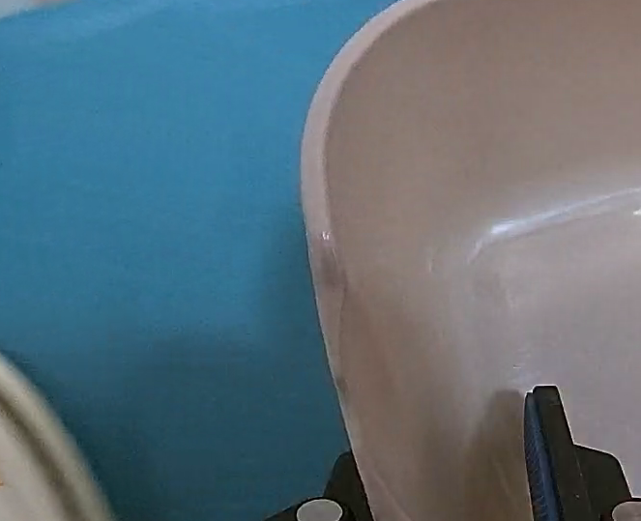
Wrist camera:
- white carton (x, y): White carton not visible.
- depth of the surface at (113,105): 30.4 centimetres.
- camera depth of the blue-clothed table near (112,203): 27.7 centimetres.
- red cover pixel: Not in frame.
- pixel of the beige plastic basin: (632,261)
